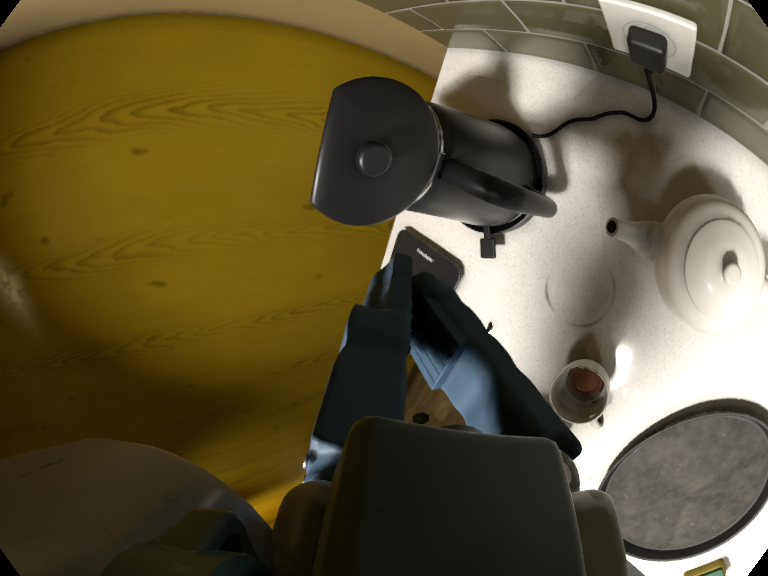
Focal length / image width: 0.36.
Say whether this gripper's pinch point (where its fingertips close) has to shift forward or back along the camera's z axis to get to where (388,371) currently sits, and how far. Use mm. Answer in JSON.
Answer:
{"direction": "back", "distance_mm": 78}

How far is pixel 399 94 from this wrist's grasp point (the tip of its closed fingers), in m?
0.132

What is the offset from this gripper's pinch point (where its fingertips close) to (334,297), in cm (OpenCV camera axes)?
(-18.8, 3.7, 83.4)

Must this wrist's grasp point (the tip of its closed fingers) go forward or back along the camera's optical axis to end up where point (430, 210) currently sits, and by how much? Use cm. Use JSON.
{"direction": "forward", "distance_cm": 13.6}

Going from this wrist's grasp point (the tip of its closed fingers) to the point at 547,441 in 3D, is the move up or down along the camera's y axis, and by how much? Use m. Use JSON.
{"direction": "down", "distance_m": 0.025}

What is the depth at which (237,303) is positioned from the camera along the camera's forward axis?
2.422 ft

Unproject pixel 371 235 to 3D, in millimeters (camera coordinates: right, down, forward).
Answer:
(-42, -175, 919)

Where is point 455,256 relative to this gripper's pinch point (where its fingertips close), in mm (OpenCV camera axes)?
(115, -53, 331)

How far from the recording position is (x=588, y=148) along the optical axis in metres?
0.268

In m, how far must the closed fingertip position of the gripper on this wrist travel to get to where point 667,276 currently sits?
0.251

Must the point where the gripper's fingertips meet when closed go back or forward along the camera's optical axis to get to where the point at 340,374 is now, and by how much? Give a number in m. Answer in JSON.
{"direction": "back", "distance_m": 0.083}

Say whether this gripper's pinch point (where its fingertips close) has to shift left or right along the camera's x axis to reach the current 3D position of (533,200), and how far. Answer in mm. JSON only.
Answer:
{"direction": "right", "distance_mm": 120}

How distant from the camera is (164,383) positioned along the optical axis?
69.2cm

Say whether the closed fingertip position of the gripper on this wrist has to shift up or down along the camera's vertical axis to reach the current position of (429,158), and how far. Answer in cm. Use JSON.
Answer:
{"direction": "up", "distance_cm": 10.1}

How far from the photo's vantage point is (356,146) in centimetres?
17.1

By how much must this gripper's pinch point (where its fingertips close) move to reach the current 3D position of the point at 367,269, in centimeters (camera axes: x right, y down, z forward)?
(-7.1, -6.4, 85.6)

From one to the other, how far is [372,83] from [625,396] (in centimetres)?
47.0

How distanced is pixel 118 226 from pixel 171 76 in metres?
0.335

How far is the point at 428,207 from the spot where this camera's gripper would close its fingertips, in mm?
152

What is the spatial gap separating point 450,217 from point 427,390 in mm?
1819
